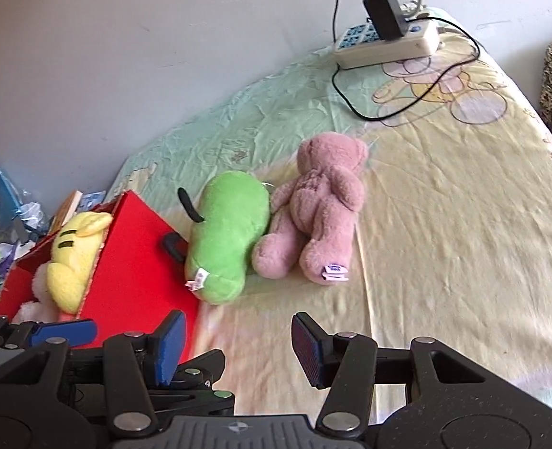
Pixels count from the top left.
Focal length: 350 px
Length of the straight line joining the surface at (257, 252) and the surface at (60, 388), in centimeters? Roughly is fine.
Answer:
26
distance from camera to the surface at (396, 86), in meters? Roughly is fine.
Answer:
0.42
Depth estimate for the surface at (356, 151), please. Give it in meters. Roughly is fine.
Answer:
0.33
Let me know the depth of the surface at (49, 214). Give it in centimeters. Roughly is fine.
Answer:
102
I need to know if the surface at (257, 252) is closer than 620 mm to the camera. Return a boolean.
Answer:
True
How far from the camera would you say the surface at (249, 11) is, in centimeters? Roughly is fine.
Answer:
57
